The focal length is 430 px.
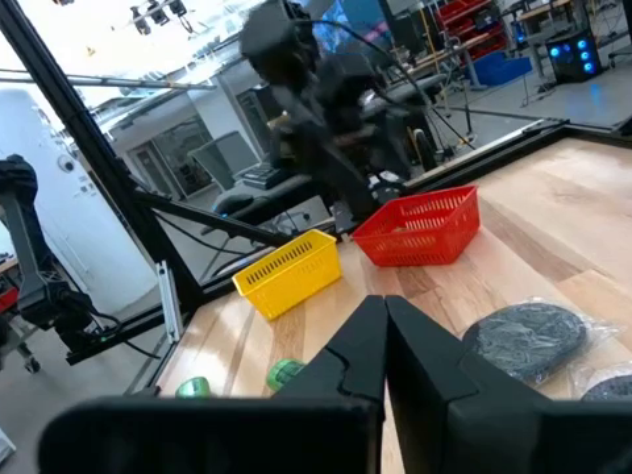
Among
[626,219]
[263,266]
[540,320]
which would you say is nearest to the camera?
[540,320]

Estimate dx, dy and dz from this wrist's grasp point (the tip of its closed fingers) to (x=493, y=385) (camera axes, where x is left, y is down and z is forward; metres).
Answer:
(-0.008, 0.002, -0.049)

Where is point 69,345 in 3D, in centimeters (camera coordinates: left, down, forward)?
(46.3, 20.5, 82.7)

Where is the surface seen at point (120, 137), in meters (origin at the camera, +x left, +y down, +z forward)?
(1.851, -0.944, 4.168)

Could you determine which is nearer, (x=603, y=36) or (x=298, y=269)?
(x=298, y=269)

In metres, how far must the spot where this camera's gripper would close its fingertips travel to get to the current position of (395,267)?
0.474

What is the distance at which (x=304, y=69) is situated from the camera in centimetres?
48.8

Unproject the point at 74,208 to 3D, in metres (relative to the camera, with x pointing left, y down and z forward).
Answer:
(1.892, -0.221, 3.463)

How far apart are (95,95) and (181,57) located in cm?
86.1

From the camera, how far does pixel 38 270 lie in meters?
0.774

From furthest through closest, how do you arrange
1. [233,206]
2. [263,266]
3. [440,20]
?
[440,20] → [233,206] → [263,266]

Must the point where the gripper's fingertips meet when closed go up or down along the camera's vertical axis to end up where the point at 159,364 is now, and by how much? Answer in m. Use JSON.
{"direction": "down", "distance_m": 0.172}

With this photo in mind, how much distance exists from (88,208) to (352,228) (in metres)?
3.349

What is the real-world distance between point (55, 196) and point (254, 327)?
3393mm

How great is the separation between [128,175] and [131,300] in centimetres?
325.2

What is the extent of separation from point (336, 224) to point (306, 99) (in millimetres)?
336

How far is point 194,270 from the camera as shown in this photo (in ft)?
2.789

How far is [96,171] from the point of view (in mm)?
716

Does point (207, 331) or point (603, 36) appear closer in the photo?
point (207, 331)

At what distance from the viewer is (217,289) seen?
0.795m

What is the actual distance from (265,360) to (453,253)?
0.263 meters

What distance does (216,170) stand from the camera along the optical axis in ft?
10.143

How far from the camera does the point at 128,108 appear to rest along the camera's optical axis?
4141 millimetres

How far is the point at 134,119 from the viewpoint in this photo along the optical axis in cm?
417.3

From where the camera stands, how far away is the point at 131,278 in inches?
144.34

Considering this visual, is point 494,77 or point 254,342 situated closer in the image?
point 254,342

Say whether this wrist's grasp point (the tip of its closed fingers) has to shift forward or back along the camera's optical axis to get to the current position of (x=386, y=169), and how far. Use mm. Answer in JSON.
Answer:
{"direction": "forward", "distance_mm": 386}
